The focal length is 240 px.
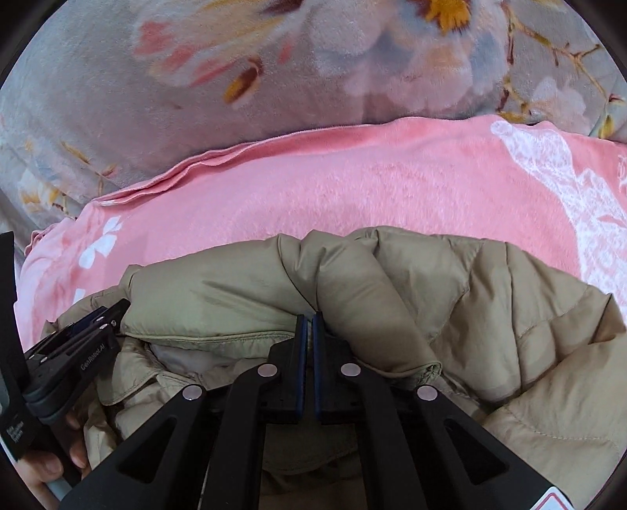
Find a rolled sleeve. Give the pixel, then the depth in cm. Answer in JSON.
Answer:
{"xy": [372, 309], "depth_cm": 8.6}

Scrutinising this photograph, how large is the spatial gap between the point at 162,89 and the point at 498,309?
292 millimetres

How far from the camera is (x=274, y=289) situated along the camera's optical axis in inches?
4.31

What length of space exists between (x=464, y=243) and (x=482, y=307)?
0.032 metres

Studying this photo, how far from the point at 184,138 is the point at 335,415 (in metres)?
0.284

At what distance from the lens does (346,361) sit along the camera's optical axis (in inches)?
3.17

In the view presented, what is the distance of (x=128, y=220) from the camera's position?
0.263 meters

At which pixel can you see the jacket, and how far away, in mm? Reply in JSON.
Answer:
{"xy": [220, 302], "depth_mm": 112}

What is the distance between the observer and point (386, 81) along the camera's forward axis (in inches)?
6.71

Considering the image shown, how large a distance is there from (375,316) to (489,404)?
0.065m

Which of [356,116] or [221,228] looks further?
[356,116]

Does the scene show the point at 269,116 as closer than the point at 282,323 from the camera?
No

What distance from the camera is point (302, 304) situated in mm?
109

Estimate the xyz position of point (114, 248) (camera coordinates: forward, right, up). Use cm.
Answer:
(24.2, -26.7, 1.9)

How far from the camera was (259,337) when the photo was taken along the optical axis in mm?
109

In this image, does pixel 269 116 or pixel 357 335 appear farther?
pixel 269 116

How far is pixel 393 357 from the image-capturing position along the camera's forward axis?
77 millimetres

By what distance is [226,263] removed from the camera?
0.117 metres

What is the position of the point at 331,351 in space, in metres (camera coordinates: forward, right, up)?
(0.085, 0.006, -0.033)
